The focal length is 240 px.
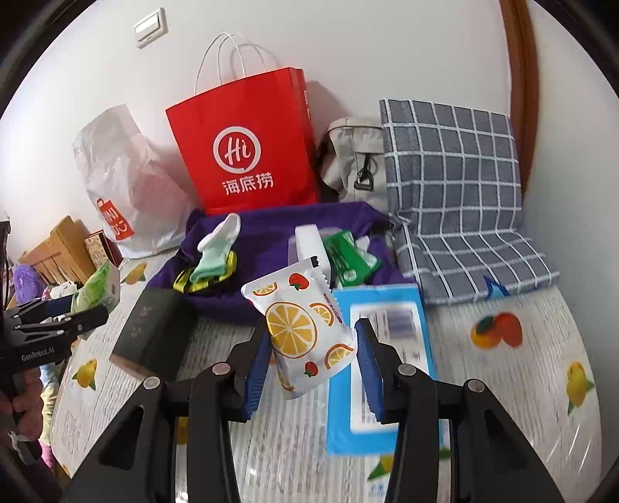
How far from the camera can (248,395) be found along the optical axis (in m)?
0.065

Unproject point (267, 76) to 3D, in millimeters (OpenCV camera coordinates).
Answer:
(-70, -276, 268)

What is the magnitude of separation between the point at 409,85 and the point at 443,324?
43.9cm

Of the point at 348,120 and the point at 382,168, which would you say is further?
the point at 382,168

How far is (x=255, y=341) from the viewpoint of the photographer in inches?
3.59

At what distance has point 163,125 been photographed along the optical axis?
405 millimetres

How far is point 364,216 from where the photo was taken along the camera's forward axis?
0.360 meters

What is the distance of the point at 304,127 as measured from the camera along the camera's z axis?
1.107 ft

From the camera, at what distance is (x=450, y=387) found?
0.065m

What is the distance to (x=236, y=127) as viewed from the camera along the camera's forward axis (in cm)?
32.0

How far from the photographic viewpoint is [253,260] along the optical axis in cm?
37.5

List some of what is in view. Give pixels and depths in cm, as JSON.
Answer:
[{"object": "mint sock", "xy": [211, 259], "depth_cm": 32.0}, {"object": "dark flat box", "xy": [155, 333], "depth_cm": 22.2}, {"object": "blue box", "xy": [401, 338], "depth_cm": 18.7}, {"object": "green wipes packet", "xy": [348, 259], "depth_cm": 30.3}, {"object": "white snack pouch", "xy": [302, 333], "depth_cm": 11.3}, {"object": "grey bag", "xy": [356, 159], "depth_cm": 37.1}]

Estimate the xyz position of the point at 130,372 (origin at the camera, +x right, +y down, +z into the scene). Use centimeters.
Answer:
(-22.3, 13.3, 20.3)

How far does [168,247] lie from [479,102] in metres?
0.744

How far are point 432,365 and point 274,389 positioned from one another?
16.0 cm

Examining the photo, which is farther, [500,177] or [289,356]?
[500,177]

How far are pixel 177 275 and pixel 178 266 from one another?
0.016 meters

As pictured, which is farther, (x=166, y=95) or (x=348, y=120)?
(x=166, y=95)
